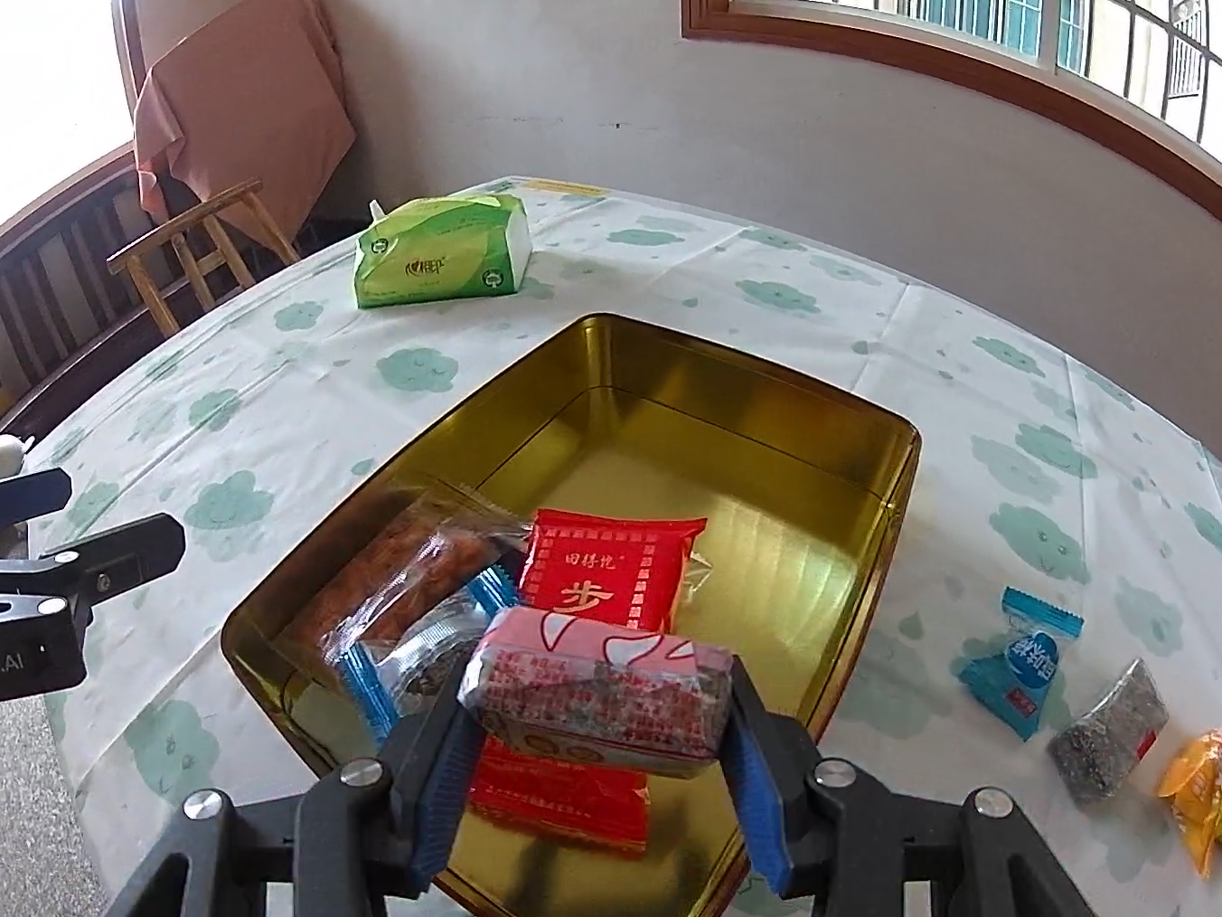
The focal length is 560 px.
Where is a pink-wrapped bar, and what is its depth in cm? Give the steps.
Position in the image: (559, 685)
Opposite edges: (467, 668), (726, 719)
Apparent size = √((726 − 467)² + (719 − 668)²) = 264 px
Real size ≈ 4.9 cm
Depth = focal length × real size ÷ apparent size = 560 × 4.9 ÷ 264 = 10.4 cm
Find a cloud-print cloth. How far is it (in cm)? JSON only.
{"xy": [1056, 486], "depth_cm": 24.8}
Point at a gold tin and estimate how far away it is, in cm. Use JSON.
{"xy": [624, 417], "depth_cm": 28.9}
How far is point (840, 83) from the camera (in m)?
0.75
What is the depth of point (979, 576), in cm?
21.3
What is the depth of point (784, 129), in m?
0.90
